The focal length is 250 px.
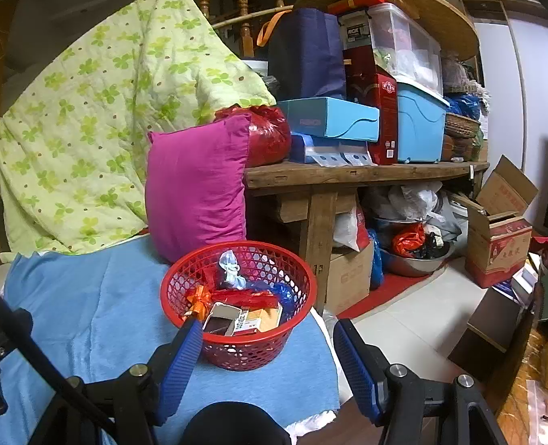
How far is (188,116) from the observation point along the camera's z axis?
2.478ft

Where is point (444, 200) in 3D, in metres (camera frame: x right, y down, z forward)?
(1.082, -0.177, 1.302)

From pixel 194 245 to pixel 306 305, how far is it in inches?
11.54

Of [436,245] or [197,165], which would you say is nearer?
[197,165]

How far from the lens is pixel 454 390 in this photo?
0.056 m

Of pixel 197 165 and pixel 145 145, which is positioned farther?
pixel 145 145

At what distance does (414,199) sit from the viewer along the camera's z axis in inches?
40.91

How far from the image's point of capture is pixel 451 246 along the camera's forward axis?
4.017ft

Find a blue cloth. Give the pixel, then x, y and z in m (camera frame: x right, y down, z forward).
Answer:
(100, 305), at (-0.426, 0.191, 0.471)

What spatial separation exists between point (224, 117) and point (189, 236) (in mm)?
320

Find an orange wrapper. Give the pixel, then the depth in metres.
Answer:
(199,297), 0.365 metres

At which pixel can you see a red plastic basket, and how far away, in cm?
[299, 315], 30.7 cm

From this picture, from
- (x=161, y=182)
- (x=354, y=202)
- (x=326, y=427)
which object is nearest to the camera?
(x=326, y=427)

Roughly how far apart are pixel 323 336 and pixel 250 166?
0.411 metres

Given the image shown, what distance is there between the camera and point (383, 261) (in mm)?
1210

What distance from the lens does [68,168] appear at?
86.9 cm

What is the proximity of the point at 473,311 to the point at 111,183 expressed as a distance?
1.924 m

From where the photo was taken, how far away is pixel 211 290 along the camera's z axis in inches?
16.02

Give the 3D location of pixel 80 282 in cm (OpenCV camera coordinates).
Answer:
(-60.0, 16.6, 57.6)

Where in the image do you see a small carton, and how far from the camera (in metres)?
(223, 317), 0.320 metres

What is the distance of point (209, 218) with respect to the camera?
0.486 m

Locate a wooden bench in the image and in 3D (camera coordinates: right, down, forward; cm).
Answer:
(362,172), at (26.0, -15.3, 68.8)
